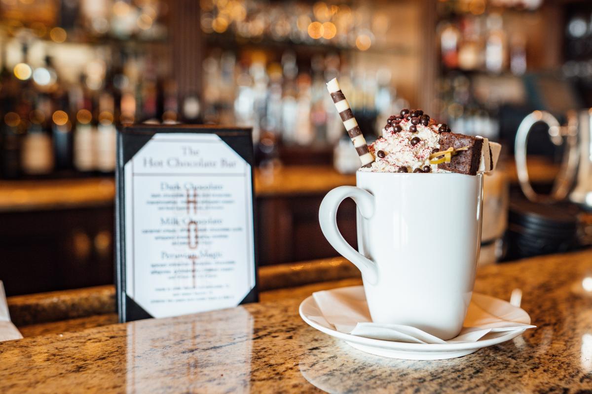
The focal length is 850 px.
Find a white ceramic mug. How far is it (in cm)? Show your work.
Location: (413, 245)
Opposite edges: (382, 172), (451, 337)
Span in the image = √((451 - 382)² + (337 - 172)²) = 179 px
True span ≈ 12.6 cm
Depth = focal length · true span / span in the image = 850 · 12.6 / 179 = 59.8 cm
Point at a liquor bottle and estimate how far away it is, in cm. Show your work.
Location: (39, 124)
Opposite edges: (35, 175), (45, 58)
Span in the image = √((45 - 35)² + (175 - 58)²) = 117 px
True span ≈ 24.7 cm
Depth = focal length · true span / span in the image = 850 · 24.7 / 117 = 179.4 cm
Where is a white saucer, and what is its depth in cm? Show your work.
Location: (417, 348)
Opposite edges: (302, 317), (520, 334)
Span in the image = √((520 - 302)² + (334 - 317)²) = 219 px
True span ≈ 15.1 cm
Depth = focal length · true span / span in the image = 850 · 15.1 / 219 = 58.6 cm
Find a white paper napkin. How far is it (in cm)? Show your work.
Location: (362, 323)
Opposite edges: (309, 316), (533, 325)
Span in the image = √((533 - 309)² + (325 - 316)²) = 224 px
True span ≈ 16.9 cm
Depth = focal length · true span / span in the image = 850 · 16.9 / 224 = 64.1 cm
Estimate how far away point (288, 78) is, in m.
2.30
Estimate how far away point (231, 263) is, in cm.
70.9
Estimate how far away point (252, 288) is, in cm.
71.7
